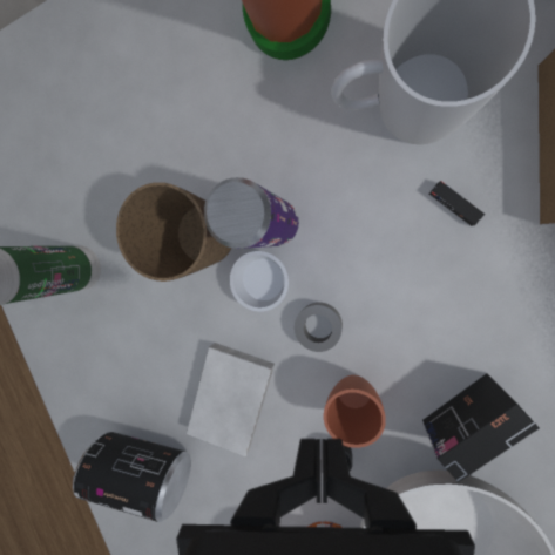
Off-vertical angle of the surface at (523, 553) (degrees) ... 34
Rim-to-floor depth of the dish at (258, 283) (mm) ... 18
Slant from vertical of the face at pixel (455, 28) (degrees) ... 3
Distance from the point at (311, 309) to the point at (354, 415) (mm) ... 130
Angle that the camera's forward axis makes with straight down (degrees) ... 15
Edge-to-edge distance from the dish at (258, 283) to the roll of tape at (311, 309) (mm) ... 24
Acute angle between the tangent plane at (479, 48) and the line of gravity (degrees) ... 3
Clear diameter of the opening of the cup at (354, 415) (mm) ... 54
